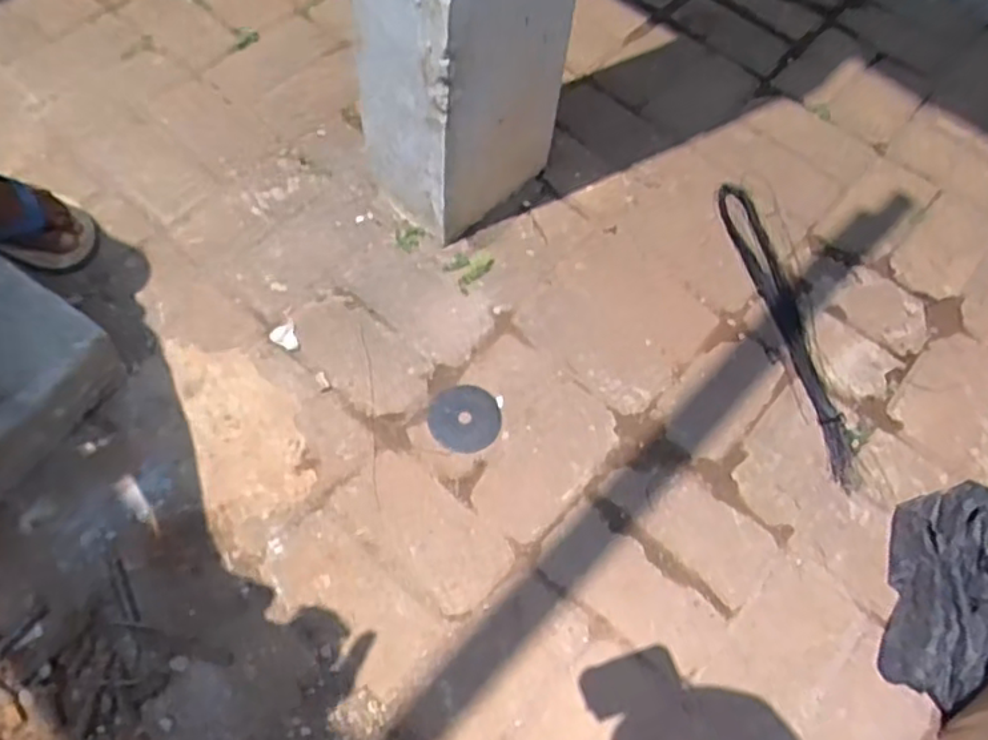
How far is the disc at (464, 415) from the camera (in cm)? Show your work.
Edges: (427, 418), (502, 418)
Real size ≈ 9.2 cm
Size in pixels = 502 − 427 = 75 px
Focal length ≈ 780 px
Depth = focal length × real size / size in pixels = 780 × 9.2 / 75 = 95.7 cm
